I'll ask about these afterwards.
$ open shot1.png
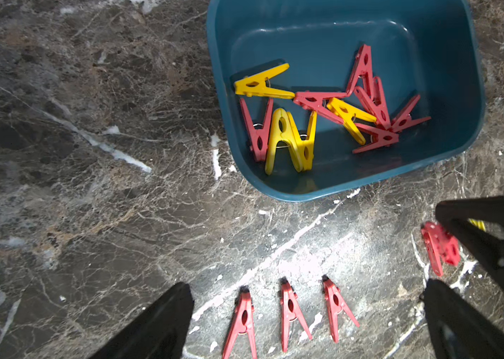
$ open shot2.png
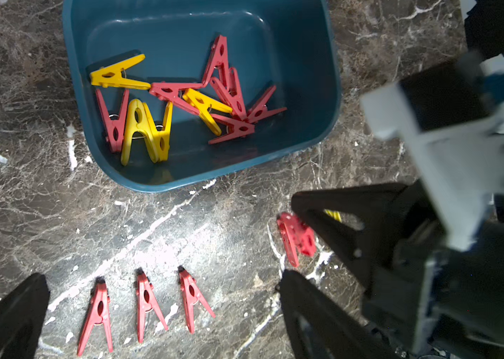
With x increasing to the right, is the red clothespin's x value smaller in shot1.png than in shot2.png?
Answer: No
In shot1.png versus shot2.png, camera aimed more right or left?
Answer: Left
